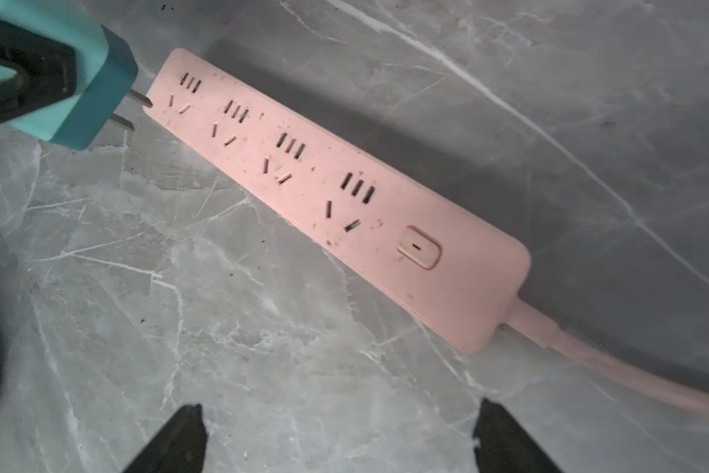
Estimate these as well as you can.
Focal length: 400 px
Turn this picture through a half turn: is the prongs then on the left or right of it? -> right
If you read the image row by row starting at the bottom edge, which of the teal plug adapter or the pink power strip comes up first? -> the pink power strip
Dragging both straight at the camera, does the teal plug adapter reach it after the prongs? -> no
Filling the blank in 'the teal plug adapter is to the ___ of the pink power strip', which word makes it false, right or left? -> right
Camera's-eye view: which sideways move, left or right, would carry the gripper clear of the prongs? -> right
Which edge of the photo, left or right, is the teal plug adapter nearer to? -> left
